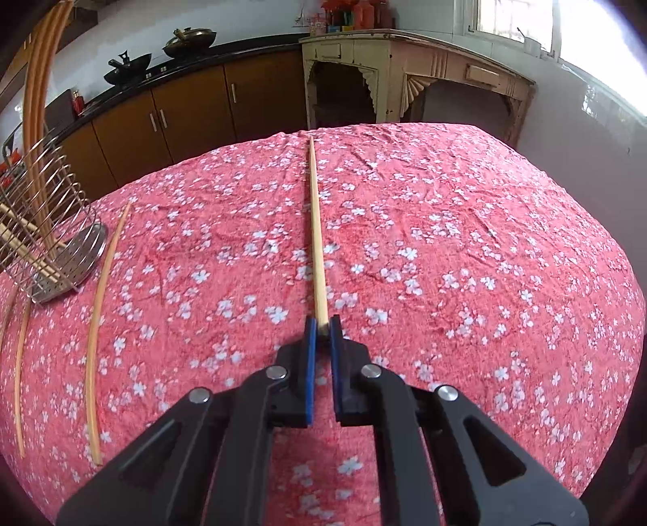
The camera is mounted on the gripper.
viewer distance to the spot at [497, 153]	12.3 inches
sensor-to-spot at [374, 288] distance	5.8 inches
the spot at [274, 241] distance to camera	6.9 inches
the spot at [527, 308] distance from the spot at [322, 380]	5.9 inches
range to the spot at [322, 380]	4.5 inches
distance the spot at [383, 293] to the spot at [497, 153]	14.5 inches
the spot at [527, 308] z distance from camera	5.1 inches
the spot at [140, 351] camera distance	4.6 inches
